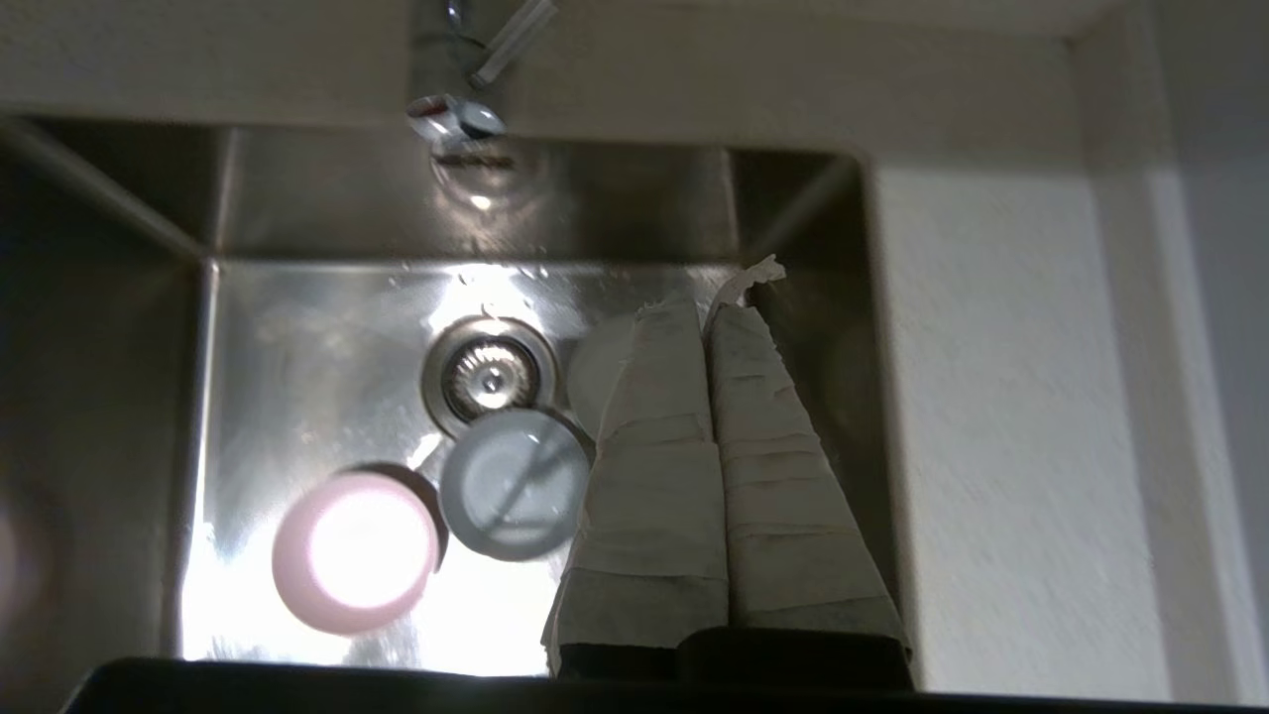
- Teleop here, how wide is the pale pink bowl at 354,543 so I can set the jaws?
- My estimate is 4.9 inches.
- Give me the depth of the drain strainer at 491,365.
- 22.3 inches.
